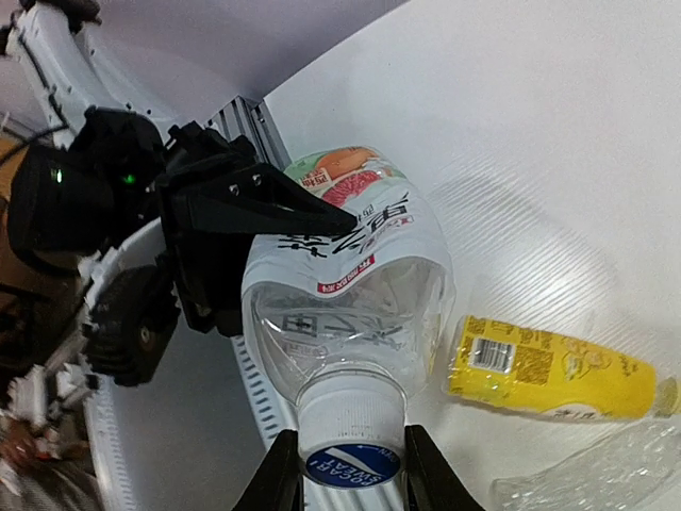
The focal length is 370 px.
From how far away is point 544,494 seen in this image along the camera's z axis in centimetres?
24.2

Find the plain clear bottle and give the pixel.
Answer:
(595, 484)

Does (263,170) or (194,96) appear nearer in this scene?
(263,170)

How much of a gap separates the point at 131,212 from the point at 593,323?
0.375 metres

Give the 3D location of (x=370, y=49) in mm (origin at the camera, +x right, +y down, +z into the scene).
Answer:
(56, -306, 483)

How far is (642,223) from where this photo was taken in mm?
259

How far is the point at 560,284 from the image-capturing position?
0.290 m

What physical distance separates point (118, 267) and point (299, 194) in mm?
94

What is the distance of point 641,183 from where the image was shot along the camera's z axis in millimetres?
266

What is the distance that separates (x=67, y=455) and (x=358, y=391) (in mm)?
1027

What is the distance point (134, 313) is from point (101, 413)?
0.617 metres

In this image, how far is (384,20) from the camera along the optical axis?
0.489 meters

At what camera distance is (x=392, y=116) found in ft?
1.411

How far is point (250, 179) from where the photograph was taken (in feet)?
0.589

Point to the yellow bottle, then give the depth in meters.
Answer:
(554, 372), 0.220 meters

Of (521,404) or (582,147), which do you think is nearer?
(521,404)

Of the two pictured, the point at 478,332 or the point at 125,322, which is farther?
the point at 478,332

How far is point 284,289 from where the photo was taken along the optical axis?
0.134 metres

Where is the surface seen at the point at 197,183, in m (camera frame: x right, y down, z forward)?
(-0.071, -0.038, 0.180)
